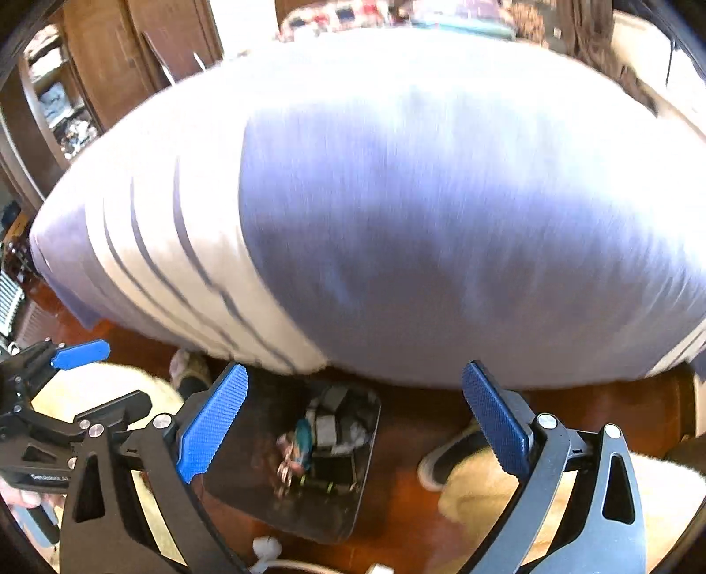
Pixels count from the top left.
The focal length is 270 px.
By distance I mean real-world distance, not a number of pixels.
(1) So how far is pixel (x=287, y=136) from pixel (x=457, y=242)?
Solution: roughly 9 centimetres
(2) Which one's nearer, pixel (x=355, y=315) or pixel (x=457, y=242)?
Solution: pixel (x=457, y=242)
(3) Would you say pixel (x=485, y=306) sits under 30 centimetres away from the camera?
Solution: yes
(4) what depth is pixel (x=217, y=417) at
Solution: roughly 8 centimetres
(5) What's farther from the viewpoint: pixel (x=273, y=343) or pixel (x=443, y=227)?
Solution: pixel (x=273, y=343)
